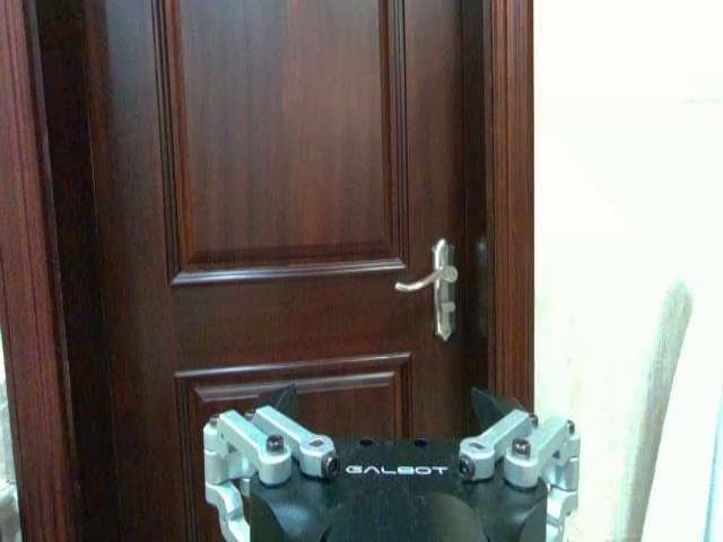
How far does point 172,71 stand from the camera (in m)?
0.665

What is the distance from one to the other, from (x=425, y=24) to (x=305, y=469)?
71.3 cm

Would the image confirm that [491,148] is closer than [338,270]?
Yes

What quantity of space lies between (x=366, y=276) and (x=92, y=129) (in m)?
0.538

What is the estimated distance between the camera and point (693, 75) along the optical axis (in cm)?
63.5

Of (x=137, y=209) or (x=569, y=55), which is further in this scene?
(x=137, y=209)

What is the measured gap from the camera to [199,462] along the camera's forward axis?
2.337 feet

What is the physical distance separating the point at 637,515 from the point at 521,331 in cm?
36.0

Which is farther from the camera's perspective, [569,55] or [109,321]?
[109,321]

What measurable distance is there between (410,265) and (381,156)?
17.0 cm

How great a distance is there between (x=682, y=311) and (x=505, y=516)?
2.503ft

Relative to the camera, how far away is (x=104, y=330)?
67.9 centimetres

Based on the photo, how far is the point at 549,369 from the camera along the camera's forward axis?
25.67 inches

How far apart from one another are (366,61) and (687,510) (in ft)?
2.863

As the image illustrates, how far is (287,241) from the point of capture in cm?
70.5

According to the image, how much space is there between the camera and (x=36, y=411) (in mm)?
584

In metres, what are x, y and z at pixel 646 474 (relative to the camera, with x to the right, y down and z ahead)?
(0.515, 0.275, 0.676)

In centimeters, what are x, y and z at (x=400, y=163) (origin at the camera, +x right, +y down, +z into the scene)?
(6.3, -16.5, 71.4)

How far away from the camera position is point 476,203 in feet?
2.229

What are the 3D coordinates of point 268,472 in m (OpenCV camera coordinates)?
(-0.034, 0.050, 0.125)

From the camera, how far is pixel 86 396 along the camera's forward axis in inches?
24.94
